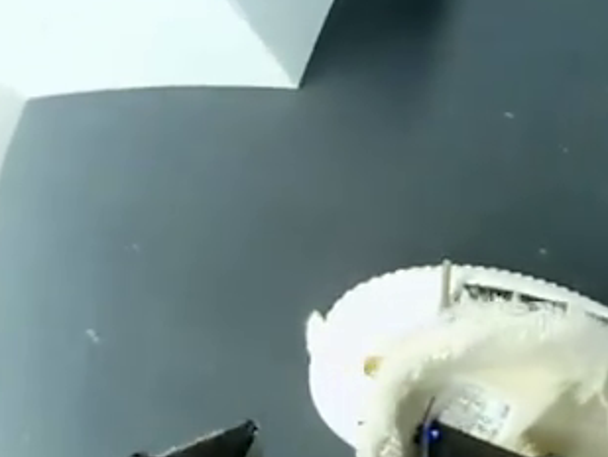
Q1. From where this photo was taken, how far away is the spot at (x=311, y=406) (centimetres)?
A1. about 21.0 centimetres

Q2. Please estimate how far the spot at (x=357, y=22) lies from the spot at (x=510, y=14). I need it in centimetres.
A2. about 10.3 centimetres

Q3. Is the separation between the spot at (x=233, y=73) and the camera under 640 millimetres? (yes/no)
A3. yes

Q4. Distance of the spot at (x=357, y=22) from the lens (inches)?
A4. about 10.3 inches

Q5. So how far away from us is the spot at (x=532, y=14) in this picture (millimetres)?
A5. about 219 millimetres

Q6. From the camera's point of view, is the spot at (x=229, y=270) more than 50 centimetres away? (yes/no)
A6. no

